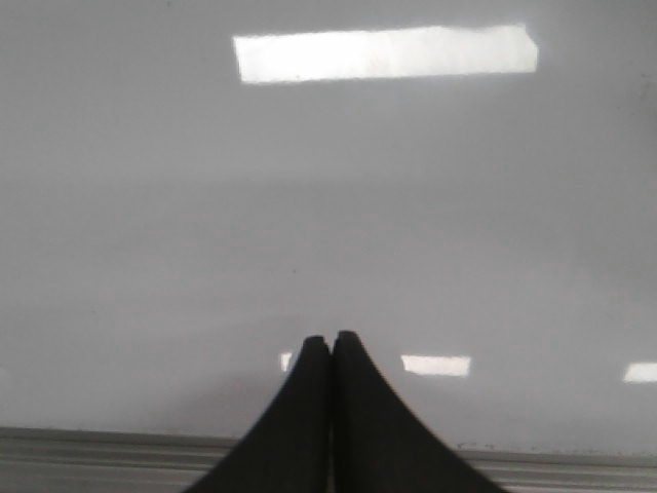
1. If you measured straight from the rail at (575, 467) to the point at (412, 337) with a ruler, what would you get?
a: 5.7 cm
b: 11.4 cm
c: 2.8 cm
d: 22.9 cm
a
2. Please report the distance between the lens and the rail at (575, 467).
a: 24.8 cm
b: 14.3 cm
b
3. How far back from the lens is the point at (165, 404)?
a: 140.7 cm
b: 67.9 cm
c: 32.8 cm
d: 15.8 cm
d
4. how far away is the point at (503, 163) from the camera in this shot
a: 16.1 cm
b: 7.8 cm
a
